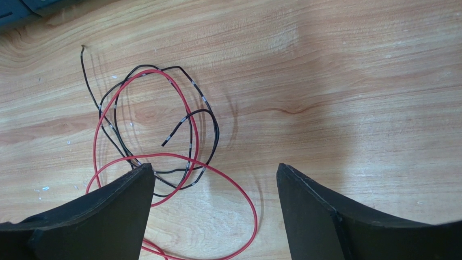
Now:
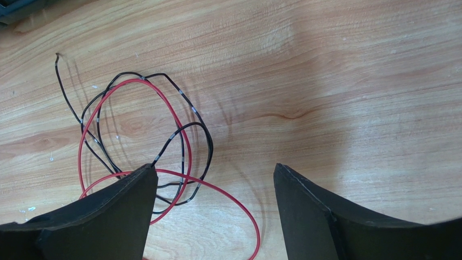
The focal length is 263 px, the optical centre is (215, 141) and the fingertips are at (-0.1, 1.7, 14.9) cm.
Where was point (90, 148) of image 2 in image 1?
[106, 133]
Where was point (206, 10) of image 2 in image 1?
[221, 12]
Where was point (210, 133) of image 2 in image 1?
[218, 123]
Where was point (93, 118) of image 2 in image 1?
[110, 105]
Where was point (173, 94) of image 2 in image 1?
[186, 86]
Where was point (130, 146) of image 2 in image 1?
[143, 133]
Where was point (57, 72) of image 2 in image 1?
[81, 62]
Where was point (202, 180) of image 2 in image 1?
[206, 166]
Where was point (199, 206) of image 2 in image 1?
[202, 192]
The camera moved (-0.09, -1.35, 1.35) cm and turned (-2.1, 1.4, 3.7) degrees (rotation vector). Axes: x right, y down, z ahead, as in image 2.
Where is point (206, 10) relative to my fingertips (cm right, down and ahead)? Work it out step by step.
In image 1: (221, 12)
Lens distortion: small
With the camera's turn undone = (221, 12) rotated by (2.1, -1.4, -3.7) degrees = (206, 0)
Shift in y = 0 - 10 = -10 px
Pixels from centre = 0 - 141 = -141 px
Depth = (focal length × move down - pixels from centre × move ahead) / shift = (263 × (-1.35) - (-141) × 1.35) / (-10) = (-355.05 - (-190.35)) / (-10) = -164.7 / (-10) = 16.5 cm
Right of the camera = (x - centre x) × depth / focal length = (206 - 215) × 16.5 / 263 = -0.6 cm
Down from the camera = (y - centre y) × depth / focal length = (10 - 141) × 16.5 / 263 = -8.2 cm
From the fingertips = (right, down, depth) - fingertips = (-0.6, -8.2, 16.5) - (-0.1, 1.7, 14.9) = (-0.5, -9.9, 1.6) cm
Is that point where the fingertips would close? no
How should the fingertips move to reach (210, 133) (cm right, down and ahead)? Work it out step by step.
In image 1: (218, 123)
Lens distortion: small
With the camera's turn undone = (218, 123) rotated by (2.1, -1.4, -3.7) degrees = (210, 113)
Shift in y = 113 - 133 = -20 px
Pixels from centre = 113 - 141 = -28 px
Depth = (focal length × move down - pixels from centre × move ahead) / shift = (263 × (-1.35) - (-28) × 1.35) / (-20) = (-355.05 - (-37.8)) / (-20) = -317.25 / (-20) = 15.9 cm
Right of the camera = (x - centre x) × depth / focal length = (210 - 215) × 15.9 / 263 = -0.3 cm
Down from the camera = (y - centre y) × depth / focal length = (133 - 141) × 15.9 / 263 = -0.5 cm
From the fingertips = (right, down, depth) - fingertips = (-0.3, -0.5, 15.9) - (-0.1, 1.7, 14.9) = (-0.2, -2.2, 1.0) cm
Is that point where the fingertips would close? no
